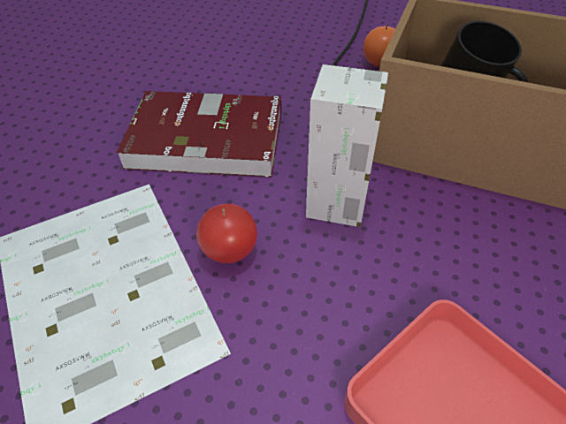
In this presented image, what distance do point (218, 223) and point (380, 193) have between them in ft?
0.823

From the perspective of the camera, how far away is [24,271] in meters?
0.577

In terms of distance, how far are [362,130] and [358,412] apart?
0.285 meters

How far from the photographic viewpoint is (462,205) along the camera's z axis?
2.107 feet

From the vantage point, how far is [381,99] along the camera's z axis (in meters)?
0.480

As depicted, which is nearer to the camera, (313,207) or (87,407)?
(87,407)

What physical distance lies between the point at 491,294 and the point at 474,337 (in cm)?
7.1

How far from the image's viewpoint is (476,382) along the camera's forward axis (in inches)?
18.79

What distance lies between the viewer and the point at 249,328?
0.523m

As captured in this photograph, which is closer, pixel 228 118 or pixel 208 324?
pixel 208 324

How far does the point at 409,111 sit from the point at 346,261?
219 mm

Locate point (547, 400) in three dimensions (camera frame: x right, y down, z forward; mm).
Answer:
(268, 191, 464)

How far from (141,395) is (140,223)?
0.237 meters

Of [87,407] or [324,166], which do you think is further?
[324,166]

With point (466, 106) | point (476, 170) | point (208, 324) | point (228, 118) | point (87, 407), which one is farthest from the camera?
point (228, 118)

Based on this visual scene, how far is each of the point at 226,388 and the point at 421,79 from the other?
1.420 ft

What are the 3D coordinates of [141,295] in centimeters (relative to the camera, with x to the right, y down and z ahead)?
(-17.0, 10.1, 55.3)

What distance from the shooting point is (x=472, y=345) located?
1.651 feet

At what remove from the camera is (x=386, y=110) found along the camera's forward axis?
629 millimetres

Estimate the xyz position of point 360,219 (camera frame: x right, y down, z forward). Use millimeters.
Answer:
(102, 10, 606)

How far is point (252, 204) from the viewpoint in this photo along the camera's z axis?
2.125ft

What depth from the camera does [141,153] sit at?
0.672 meters

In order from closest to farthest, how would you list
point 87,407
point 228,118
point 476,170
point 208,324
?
point 87,407, point 208,324, point 476,170, point 228,118
